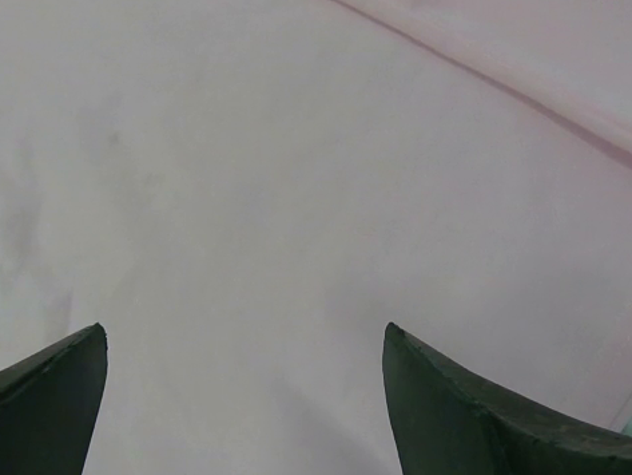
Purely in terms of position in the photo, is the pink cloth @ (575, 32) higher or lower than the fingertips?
In the photo, the pink cloth @ (575, 32) appears higher than the fingertips.
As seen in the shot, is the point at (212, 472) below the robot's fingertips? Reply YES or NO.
YES.
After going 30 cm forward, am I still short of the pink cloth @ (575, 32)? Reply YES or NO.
NO
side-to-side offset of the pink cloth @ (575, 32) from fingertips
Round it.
Lining my fingers up with the pink cloth @ (575, 32) takes a sideways move of 0.13 m to the right.
